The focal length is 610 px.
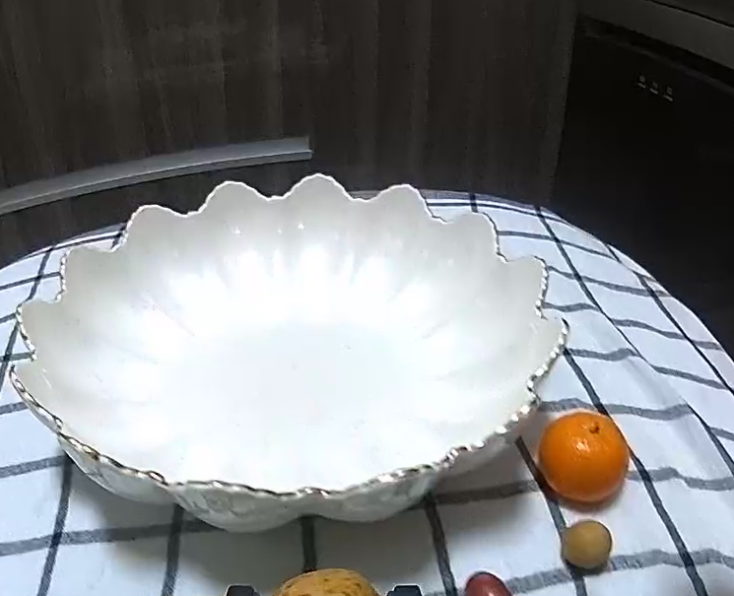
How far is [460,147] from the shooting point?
0.955 meters

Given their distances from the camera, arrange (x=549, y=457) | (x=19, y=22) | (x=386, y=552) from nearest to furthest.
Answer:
(x=386, y=552), (x=549, y=457), (x=19, y=22)

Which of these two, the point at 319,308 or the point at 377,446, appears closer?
the point at 377,446

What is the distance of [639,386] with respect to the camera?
13.50 inches

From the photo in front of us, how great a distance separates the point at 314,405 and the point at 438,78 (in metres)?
0.702

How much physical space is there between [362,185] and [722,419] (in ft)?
2.324

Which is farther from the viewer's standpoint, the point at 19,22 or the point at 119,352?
the point at 19,22

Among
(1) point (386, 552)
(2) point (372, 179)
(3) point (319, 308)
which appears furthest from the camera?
(2) point (372, 179)

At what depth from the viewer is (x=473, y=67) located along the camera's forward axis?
2.900 feet

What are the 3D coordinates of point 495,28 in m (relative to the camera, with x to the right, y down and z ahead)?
(0.196, -0.424, 0.856)

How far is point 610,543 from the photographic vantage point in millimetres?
237

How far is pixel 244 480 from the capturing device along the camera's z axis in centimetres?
27.1

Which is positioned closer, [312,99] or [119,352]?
[119,352]

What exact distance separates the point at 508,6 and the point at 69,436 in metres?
0.878

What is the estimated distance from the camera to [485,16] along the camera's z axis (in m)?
0.842

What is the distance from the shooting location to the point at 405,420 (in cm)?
31.0

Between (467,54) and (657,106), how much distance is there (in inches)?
11.70

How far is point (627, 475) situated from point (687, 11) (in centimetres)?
62.0

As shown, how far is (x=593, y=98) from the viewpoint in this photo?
83.5 cm

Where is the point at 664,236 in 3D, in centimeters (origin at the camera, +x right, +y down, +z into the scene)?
(39.5, -10.1, 74.6)

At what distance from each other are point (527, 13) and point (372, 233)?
0.648 metres

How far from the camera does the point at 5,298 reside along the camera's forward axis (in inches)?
16.42

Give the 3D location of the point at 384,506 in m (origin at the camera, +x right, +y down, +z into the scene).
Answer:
(0.007, 0.078, 0.218)
